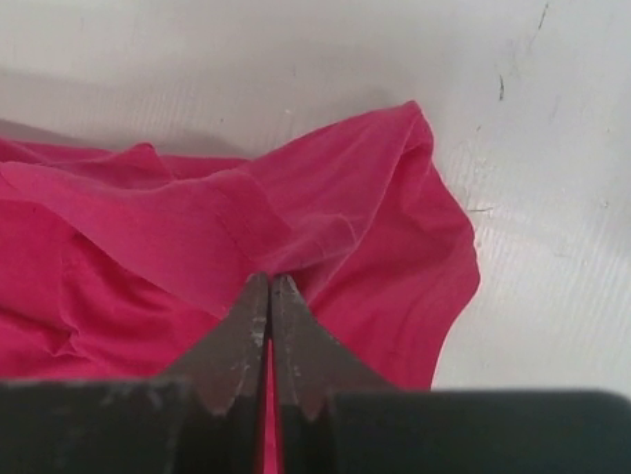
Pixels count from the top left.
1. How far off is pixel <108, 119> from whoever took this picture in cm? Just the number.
33.2
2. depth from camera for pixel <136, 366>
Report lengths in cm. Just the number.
34.1
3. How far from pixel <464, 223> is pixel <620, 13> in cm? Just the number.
13.6
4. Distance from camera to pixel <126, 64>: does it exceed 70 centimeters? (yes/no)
No.
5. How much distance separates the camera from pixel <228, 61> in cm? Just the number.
31.8
